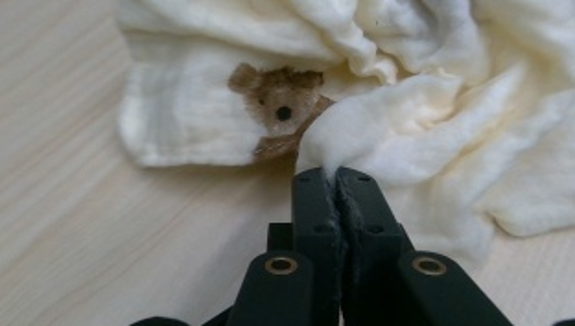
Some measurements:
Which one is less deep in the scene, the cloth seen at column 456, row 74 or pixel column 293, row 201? pixel column 293, row 201
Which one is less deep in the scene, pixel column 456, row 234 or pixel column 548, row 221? pixel column 456, row 234
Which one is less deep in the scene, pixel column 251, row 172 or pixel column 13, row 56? pixel column 251, row 172
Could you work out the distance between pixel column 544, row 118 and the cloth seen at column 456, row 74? about 2.7 cm
